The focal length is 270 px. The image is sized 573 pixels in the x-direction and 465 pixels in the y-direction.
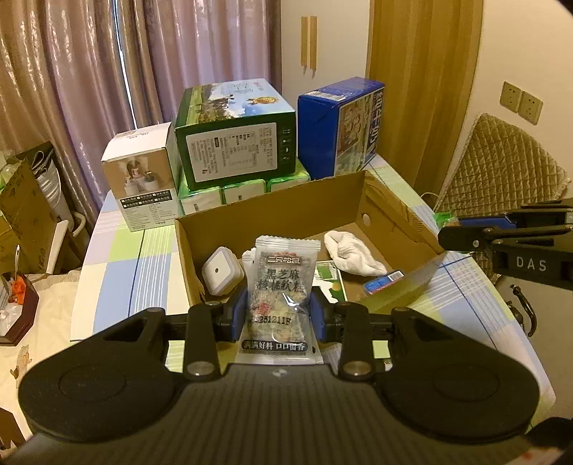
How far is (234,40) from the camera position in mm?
1137

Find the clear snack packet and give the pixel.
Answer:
(280, 290)

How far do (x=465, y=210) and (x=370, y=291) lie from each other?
2.447 ft

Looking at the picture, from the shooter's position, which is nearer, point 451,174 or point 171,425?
point 171,425

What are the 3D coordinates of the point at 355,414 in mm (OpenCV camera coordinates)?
(16, 40, 44)

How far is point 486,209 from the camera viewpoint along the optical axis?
2.437ft

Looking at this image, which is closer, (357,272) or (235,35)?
(357,272)

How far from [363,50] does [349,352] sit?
0.772 metres

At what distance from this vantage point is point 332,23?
67.2cm

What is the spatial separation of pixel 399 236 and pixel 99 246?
1.992 ft

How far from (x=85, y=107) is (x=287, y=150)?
4.364 feet

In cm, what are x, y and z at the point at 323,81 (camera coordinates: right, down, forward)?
(16.0, -53.5, 86.7)

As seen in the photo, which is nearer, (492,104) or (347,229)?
(347,229)

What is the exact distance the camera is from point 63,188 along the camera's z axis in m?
1.193

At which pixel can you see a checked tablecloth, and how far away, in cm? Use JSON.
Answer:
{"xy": [118, 272], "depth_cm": 44.9}

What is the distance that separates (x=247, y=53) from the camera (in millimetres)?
1199

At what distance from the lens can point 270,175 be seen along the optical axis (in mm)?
490

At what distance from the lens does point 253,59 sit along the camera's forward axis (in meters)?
1.226

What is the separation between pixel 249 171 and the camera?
0.474 m
